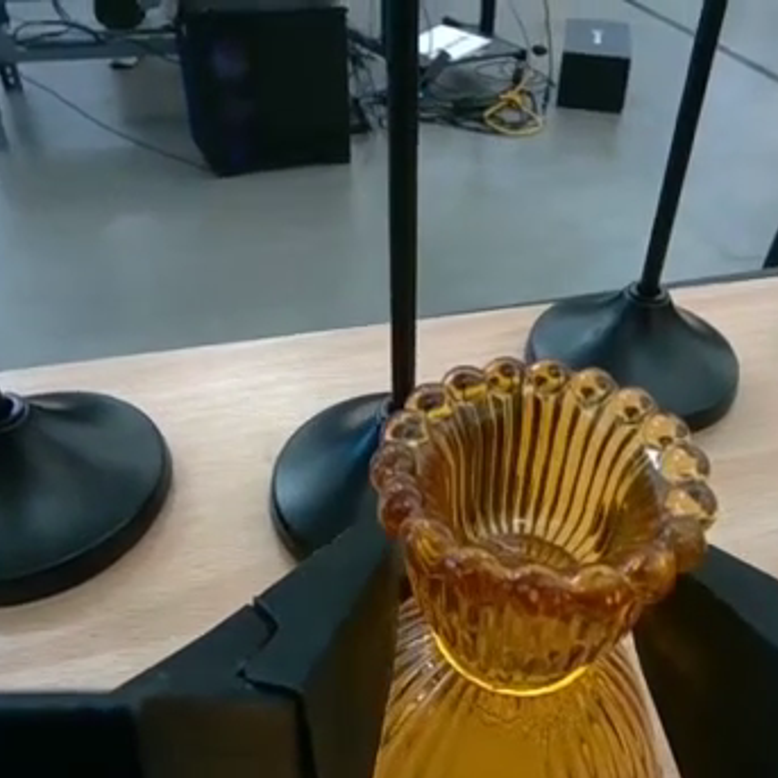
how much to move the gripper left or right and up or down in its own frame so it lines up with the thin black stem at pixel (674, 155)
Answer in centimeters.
6.1 cm to the right, then 5.4 cm up.
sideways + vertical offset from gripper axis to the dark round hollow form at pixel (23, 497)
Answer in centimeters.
11.0 cm to the left, then 2.2 cm down.
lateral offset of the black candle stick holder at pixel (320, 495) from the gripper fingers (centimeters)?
4.3 cm to the left.
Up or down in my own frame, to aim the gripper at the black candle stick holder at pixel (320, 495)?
Down.
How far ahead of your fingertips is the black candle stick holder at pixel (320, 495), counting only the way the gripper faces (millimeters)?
74 mm.
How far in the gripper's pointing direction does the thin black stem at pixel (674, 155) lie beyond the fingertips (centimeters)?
14.6 cm.
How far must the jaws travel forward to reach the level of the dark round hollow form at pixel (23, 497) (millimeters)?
59 mm.
